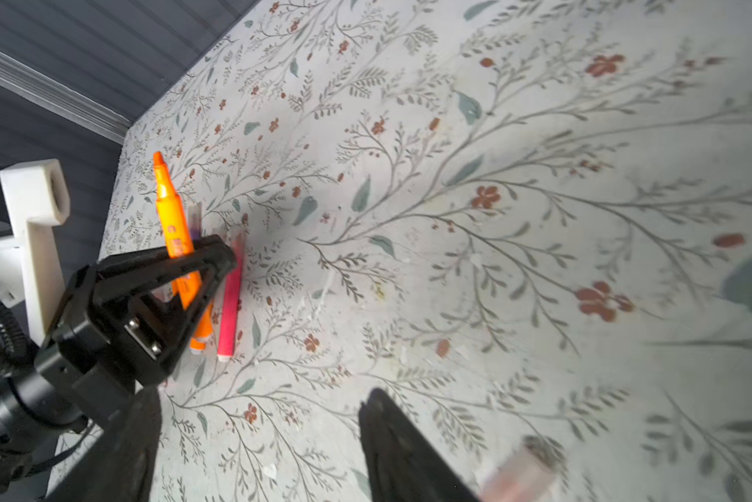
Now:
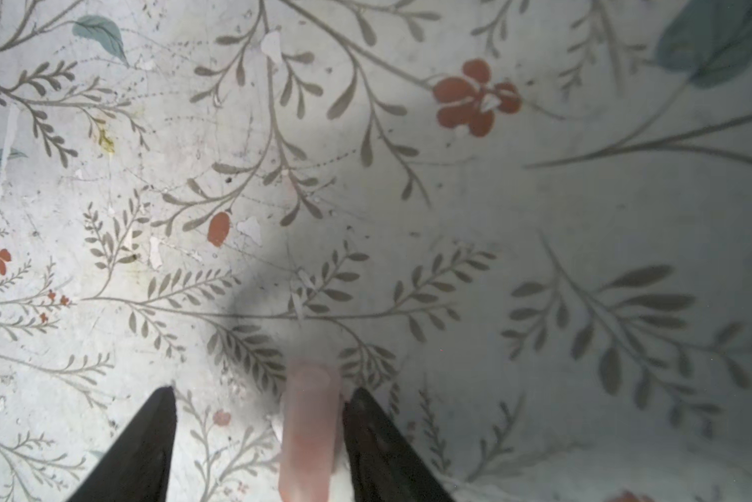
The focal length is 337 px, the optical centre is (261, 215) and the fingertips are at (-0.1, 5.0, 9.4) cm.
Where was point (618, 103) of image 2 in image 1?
[701, 316]
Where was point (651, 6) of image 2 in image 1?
[711, 267]
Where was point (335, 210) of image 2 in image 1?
[516, 349]
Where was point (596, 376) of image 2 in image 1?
out of view
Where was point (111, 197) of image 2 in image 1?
[380, 321]
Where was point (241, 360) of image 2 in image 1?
[455, 429]
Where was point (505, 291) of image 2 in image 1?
[641, 419]
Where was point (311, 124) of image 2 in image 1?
[500, 300]
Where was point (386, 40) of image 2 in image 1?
[543, 265]
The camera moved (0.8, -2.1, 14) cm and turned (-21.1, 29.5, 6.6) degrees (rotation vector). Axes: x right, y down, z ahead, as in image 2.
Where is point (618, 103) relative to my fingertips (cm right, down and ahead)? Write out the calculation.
Match in image 1: (701, 316)
Lens distortion: small
With the camera's turn undone = (701, 316) rotated by (21.1, -29.5, -6.6) degrees = (402, 149)
Parallax in x = 402 - 618 = -216 px
Pixels from centre = 402 - 261 = 141 px
Depth = (focal length * move right - pixels from centre * move ahead) / parallax = (337 * 0.8 - 141 * 14) / (-216) = (269.6 - 1974) / (-216) = -1704.4 / (-216) = 7.9 cm
Right of the camera = (x - centre x) * depth / focal length = (618 - 261) * 7.9 / 337 = 8.4 cm
Down from the camera = (y - centre y) * depth / focal length = (103 - 215) * 7.9 / 337 = -2.6 cm
From the fingertips = (right, down, depth) - fingertips = (8.4, -2.6, 7.9) - (-0.1, 5.0, 9.4) = (8.5, -7.6, -1.5) cm
Between the fingers? no
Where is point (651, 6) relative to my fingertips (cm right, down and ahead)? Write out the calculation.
Match in image 1: (711, 267)
Lens distortion: small
With the camera's turn undone = (711, 267) rotated by (21.1, -29.5, -6.6) degrees = (411, 115)
Parallax in x = 411 - 651 = -240 px
Pixels from centre = 411 - 261 = 150 px
Depth = (focal length * move right - pixels from centre * move ahead) / parallax = (337 * 0.8 - 150 * 14) / (-240) = (269.6 - 2100) / (-240) = -1830.4 / (-240) = 7.6 cm
Right of the camera ≈ 8.9 cm
Down from the camera ≈ -4.4 cm
From the fingertips = (right, down, depth) - fingertips = (8.9, -4.4, 7.6) - (-0.1, 5.0, 9.4) = (9.0, -9.4, -1.8) cm
Between the fingers? no
